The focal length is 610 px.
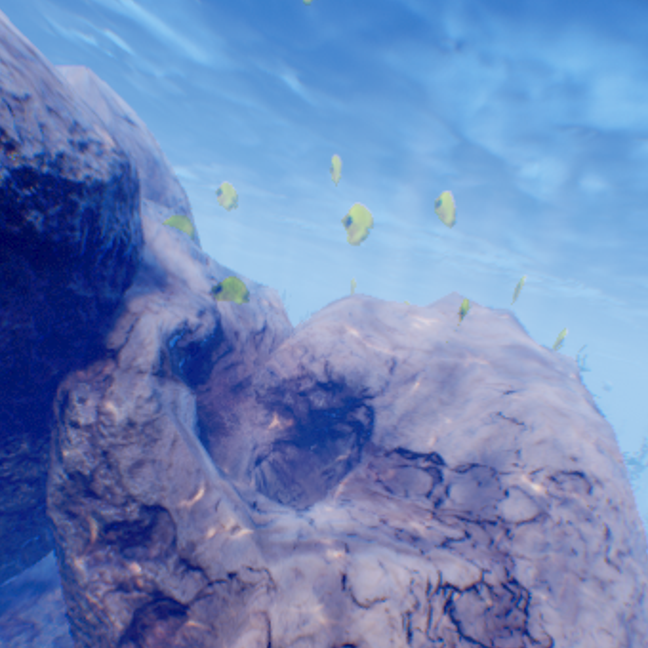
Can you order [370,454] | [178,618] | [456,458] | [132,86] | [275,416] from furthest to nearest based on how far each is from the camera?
[132,86] > [275,416] > [370,454] > [456,458] > [178,618]

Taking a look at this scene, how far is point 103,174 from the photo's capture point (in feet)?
15.7

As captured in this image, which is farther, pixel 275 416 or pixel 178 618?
pixel 275 416

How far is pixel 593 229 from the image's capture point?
25.2 m

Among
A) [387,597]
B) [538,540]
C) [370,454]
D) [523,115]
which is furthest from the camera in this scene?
[523,115]

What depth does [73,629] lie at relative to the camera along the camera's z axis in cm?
534

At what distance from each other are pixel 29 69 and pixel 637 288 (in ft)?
111

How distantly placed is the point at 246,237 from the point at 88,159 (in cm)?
4581

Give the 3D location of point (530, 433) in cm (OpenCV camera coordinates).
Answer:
(209, 116, 634)

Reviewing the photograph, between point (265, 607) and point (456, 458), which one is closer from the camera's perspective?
point (265, 607)

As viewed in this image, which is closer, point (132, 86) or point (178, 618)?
point (178, 618)

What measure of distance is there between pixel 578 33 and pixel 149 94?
14600mm

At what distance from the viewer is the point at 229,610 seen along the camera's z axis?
201 inches

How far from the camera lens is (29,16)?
18.4 m

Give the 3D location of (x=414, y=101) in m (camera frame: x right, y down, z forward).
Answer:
(2.32, -5.78, 17.85)

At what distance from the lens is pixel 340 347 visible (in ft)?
24.4

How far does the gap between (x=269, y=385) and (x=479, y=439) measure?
8.17ft

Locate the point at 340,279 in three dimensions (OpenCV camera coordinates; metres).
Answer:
(1.31, -3.92, 61.57)

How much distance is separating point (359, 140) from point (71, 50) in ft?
31.5

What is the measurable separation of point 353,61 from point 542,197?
31.7 feet

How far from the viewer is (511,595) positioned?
5394 mm

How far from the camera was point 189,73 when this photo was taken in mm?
19681

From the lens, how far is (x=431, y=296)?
56692 millimetres
